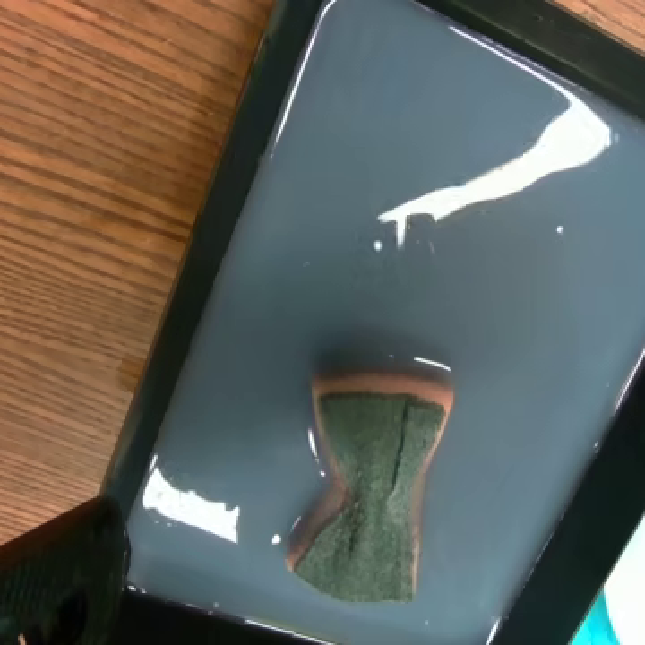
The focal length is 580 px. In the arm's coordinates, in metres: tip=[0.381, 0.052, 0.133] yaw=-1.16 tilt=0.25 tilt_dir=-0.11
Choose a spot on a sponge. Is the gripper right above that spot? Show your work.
Sponge: pixel (382, 411)
Spot straight below the gripper: (365, 328)
Gap right in the image ≈ 0.005 m
Gap up in the image ≈ -0.024 m
Image right, in the arm's axes = (cos(yaw), sin(yaw)) = (cos(-1.16), sin(-1.16)) = (0.399, -0.917)
Image up, in the arm's axes = (-sin(yaw), cos(yaw)) = (0.917, 0.399)
Move = gap right × image right + gap up × image up = 0.005 × (0.399, -0.917) + (-0.024) × (0.917, 0.399) = (-0.020, -0.014) m
Target = tip + move = (0.381, 0.052) + (-0.020, -0.014) = (0.361, 0.038) m
Length of the move = √((-0.020)² + (-0.014)²) = 0.024 m
Lined up (within 0.02 m)? 0.024 ≥ 0.02, so no
